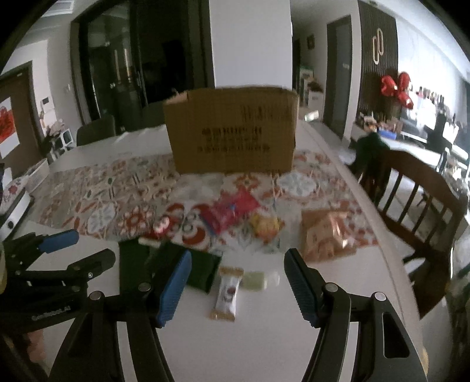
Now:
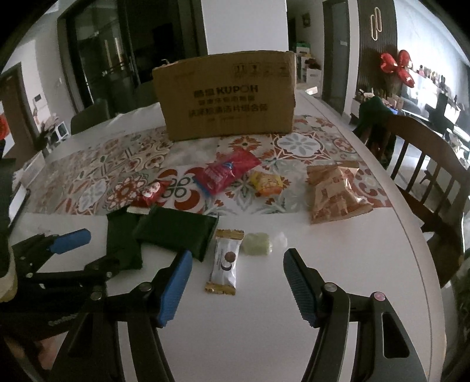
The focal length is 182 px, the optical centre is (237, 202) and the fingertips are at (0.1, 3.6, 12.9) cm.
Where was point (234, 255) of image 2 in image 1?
[235, 289]
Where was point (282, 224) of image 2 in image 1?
[276, 263]
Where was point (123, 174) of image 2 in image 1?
[132, 201]
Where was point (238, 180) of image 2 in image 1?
[239, 219]
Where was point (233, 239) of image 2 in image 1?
[234, 276]
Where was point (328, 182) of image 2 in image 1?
[318, 227]
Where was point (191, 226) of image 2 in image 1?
[198, 260]
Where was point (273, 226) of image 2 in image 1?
[268, 266]
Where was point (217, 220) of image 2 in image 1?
[221, 258]
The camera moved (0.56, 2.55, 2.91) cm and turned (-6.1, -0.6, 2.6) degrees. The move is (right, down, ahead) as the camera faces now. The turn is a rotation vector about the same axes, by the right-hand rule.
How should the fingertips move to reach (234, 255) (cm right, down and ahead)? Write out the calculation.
Match in image 1: (235, 289)
Lens distortion: too large to triangulate
Depth by eye ≈ 14.9 cm
Right of the camera ≈ -0.3 cm
Down from the camera ≈ 4.5 cm
Offset = (right, down, depth) - fingertips = (-0.3, 4.5, 14.9) - (0.1, 3.6, 12.9) = (-0.4, 0.9, 2.0) cm
Between the fingers? no
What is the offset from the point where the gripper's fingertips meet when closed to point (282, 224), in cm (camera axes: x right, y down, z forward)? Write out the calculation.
Match in image 1: (276, 263)
Lens distortion: too large to triangulate
Depth by eye ≈ 17.9 cm
Right of the camera = (x - centre x) × depth / focal length = (282 - 237) × 17.9 / 182 = 4.4 cm
Down from the camera = (y - centre y) × depth / focal length = (224 - 202) × 17.9 / 182 = 2.2 cm
Offset = (right, down, depth) - fingertips = (4.4, 2.2, 17.9) - (0.1, 3.6, 12.9) = (4.3, -1.4, 5.0) cm
Between the fingers? no
